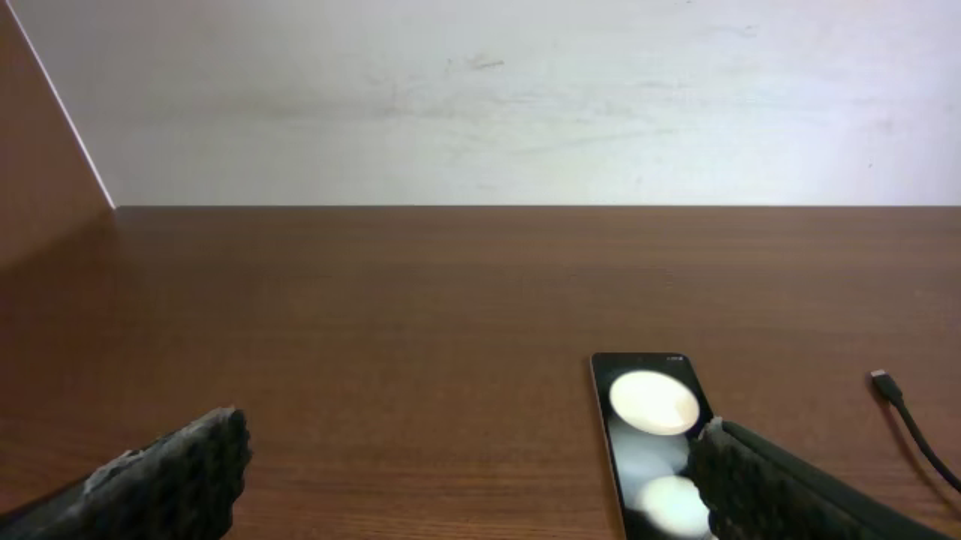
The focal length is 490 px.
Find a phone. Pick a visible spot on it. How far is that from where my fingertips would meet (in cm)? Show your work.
Where the fingertips would meet: pixel (476, 443), depth: about 9.5 cm
Phone: pixel (652, 402), depth: about 32.4 cm
Ahead = object depth - fingertip depth = 32.4 - 9.5 = 22.9 cm
Right of the fingertips: about 11.5 cm
Down from the fingertips: about 5.4 cm
Distance = sqrt(ahead^2 + right^2 + down^2) = sqrt(22.9^2 + 11.5^2 + 5.4^2) = 26.2 cm
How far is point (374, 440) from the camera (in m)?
0.309
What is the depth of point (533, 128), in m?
0.574
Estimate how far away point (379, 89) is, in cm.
56.4
